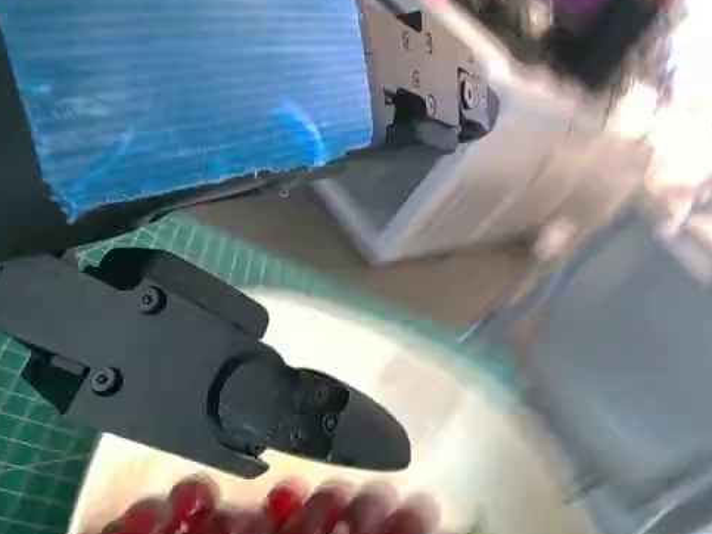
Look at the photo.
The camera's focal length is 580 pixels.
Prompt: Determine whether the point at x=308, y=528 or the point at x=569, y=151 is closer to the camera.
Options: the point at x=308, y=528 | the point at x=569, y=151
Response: the point at x=308, y=528

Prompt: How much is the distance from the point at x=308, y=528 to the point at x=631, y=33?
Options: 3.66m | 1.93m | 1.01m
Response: 1.93m

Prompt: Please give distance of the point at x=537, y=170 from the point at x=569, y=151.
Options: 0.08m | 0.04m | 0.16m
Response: 0.16m

